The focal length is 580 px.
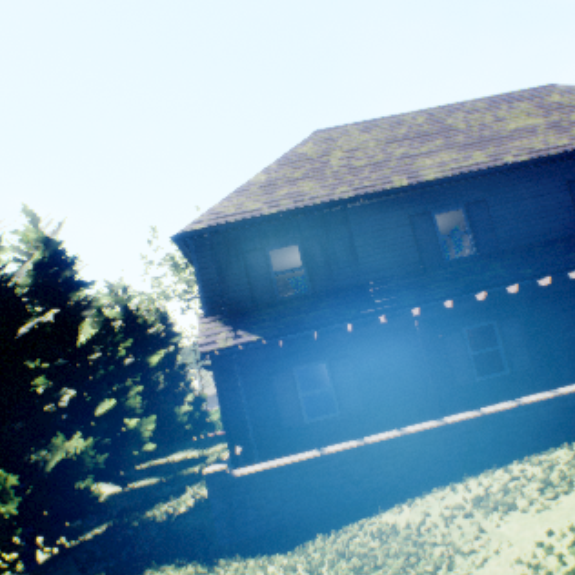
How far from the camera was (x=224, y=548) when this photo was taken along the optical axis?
11240mm

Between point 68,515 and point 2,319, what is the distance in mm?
6235

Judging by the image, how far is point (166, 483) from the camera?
21913 millimetres

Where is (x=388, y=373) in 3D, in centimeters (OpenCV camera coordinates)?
(288, 245, 1632)

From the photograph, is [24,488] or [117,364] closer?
[24,488]

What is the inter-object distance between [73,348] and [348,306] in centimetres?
1303

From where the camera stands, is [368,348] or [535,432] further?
[368,348]

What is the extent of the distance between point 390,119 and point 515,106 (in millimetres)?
4699

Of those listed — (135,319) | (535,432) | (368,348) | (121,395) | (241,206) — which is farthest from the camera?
(135,319)

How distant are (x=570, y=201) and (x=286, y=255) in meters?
9.80

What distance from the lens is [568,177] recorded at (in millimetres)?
17308

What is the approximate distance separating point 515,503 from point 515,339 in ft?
29.3

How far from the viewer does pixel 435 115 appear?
72.8 ft

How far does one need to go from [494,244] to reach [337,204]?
4.79 meters

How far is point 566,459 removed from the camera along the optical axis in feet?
31.3

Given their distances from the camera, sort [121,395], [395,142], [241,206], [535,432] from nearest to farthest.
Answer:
[535,432]
[241,206]
[395,142]
[121,395]

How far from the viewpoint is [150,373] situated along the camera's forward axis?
35487mm

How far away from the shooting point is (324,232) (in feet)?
55.6

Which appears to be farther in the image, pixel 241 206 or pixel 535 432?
pixel 241 206

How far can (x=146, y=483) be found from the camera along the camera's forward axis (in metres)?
24.4

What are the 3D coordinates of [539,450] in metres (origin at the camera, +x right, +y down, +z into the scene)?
(4.82, 3.11, 10.83)

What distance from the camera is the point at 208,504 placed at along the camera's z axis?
14.5 meters

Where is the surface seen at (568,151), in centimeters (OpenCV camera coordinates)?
(849, -408, 1718)
